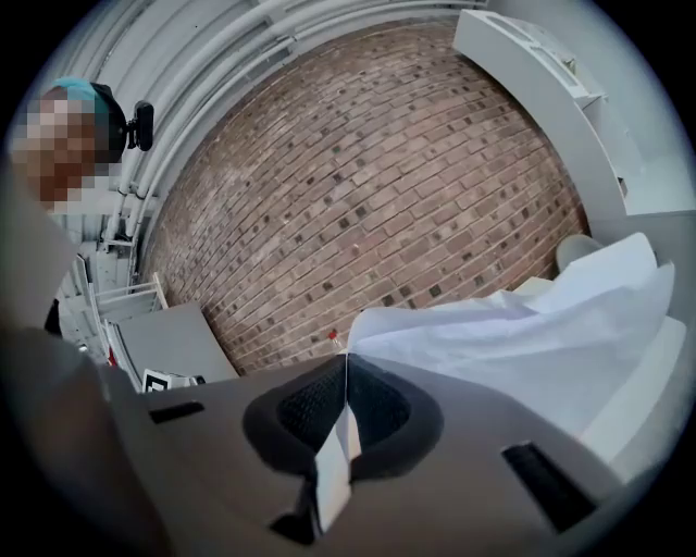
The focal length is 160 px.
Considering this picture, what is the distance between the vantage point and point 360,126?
55.9 centimetres

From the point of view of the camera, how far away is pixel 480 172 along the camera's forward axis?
1.602ft

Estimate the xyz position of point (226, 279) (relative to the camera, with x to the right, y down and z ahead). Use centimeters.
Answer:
(-67.2, 1.7, 79.7)

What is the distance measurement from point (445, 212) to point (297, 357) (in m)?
0.928

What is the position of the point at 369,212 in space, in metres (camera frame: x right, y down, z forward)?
(0.085, -0.245, 0.605)

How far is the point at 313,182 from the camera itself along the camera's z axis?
632 mm

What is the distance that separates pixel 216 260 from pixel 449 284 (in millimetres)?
1175

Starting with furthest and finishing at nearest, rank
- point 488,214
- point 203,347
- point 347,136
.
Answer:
1. point 203,347
2. point 347,136
3. point 488,214

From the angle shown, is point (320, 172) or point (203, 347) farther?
point (203, 347)

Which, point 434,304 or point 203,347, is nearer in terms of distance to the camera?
point 434,304

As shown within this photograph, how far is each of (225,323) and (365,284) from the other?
880 mm

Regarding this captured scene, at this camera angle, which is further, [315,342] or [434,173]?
[315,342]

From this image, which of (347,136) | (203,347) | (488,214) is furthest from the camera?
(203,347)

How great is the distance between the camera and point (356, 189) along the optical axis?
0.603 m

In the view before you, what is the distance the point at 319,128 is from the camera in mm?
593

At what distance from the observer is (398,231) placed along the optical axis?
1.941 feet

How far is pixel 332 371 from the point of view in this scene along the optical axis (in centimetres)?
9.1

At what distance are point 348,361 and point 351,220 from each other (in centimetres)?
58.8

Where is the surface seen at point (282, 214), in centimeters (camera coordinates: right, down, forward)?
(-28.9, -27.3, 67.9)

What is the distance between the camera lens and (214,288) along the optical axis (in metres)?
0.831

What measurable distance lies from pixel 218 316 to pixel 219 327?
0.086m

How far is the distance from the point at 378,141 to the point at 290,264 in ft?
2.113

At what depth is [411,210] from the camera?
57.1 centimetres
